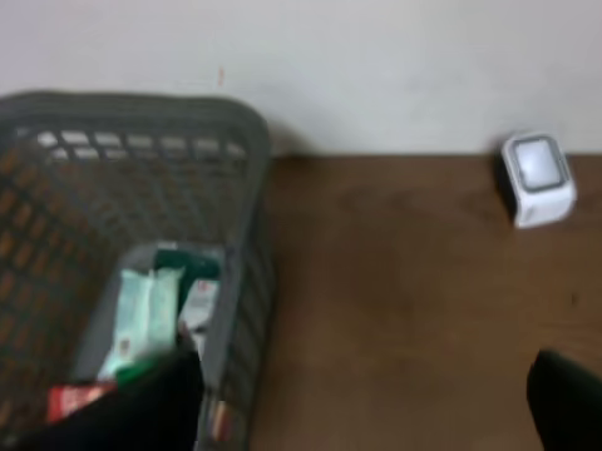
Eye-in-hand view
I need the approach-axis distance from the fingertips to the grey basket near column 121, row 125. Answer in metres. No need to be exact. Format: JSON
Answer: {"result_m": 0.34}
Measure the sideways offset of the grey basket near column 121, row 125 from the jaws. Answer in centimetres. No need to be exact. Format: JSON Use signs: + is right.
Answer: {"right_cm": -24}
